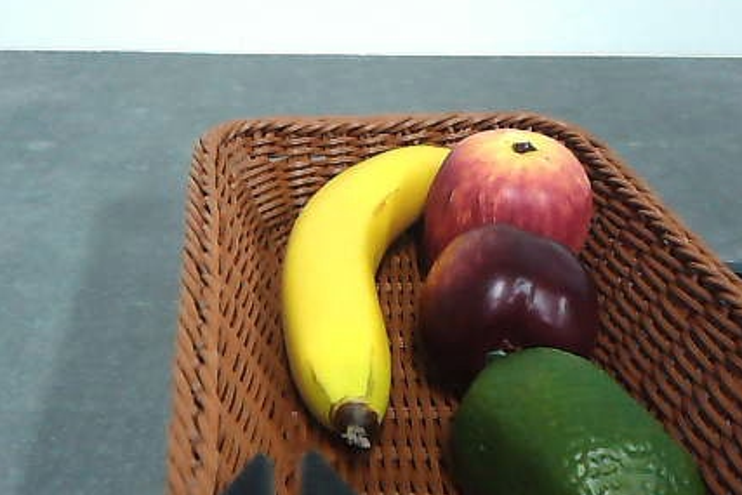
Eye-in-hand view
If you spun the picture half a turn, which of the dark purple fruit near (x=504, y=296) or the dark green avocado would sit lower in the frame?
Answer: the dark purple fruit
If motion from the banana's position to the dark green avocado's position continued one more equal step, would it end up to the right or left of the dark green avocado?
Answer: right
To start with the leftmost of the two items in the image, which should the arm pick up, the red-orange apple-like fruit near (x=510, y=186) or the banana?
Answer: the banana
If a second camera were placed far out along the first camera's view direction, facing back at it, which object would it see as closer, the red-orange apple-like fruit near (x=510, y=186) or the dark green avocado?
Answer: the red-orange apple-like fruit
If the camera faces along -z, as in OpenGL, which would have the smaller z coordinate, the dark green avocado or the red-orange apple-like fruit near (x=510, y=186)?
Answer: the red-orange apple-like fruit
